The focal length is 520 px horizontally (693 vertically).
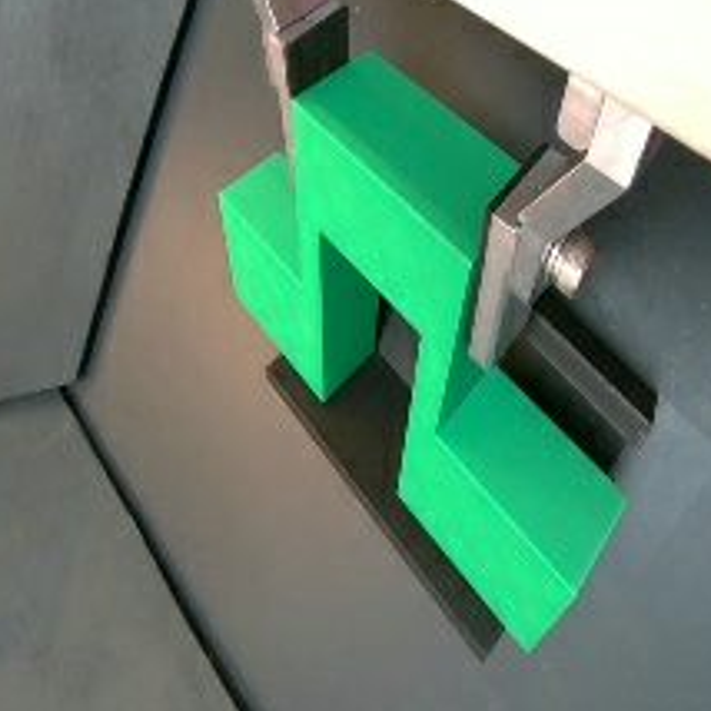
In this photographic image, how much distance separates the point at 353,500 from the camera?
24.8 centimetres

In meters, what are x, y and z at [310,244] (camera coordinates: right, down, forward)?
(-0.014, -0.027, 0.167)

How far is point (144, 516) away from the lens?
33.3 centimetres

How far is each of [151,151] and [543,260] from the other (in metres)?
0.269

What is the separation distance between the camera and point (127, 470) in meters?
0.340

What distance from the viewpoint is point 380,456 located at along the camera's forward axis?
0.678 feet

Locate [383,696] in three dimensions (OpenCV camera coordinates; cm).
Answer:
(1.3, 12.1, 24.5)

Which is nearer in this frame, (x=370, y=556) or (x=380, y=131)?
(x=380, y=131)

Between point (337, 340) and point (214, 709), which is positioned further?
point (214, 709)

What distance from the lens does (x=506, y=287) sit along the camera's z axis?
4.38 inches

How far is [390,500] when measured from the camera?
19.9 cm

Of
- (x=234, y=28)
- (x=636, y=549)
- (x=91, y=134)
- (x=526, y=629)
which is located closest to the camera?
(x=526, y=629)

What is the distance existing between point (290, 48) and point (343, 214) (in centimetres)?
3.5

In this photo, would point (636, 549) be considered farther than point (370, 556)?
No

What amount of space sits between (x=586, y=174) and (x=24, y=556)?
355 mm

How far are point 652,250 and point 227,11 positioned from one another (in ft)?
0.729

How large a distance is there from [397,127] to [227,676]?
26.1cm

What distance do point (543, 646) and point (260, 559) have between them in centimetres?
14.8

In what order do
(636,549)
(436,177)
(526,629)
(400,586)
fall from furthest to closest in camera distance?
1. (400,586)
2. (636,549)
3. (526,629)
4. (436,177)

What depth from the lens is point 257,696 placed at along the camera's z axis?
0.951 ft

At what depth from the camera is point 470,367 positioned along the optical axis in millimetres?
152

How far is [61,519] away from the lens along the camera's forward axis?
0.330 m

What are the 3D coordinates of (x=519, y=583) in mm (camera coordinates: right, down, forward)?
(50, 52, 154)
